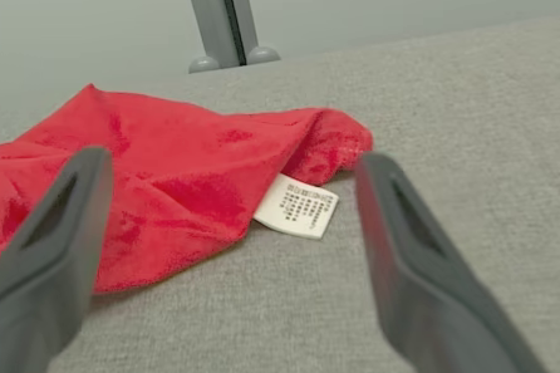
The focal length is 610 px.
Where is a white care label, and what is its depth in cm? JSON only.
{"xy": [295, 207], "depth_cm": 25.9}
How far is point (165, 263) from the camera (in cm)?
24.4
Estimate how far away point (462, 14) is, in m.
0.675
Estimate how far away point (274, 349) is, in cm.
20.9
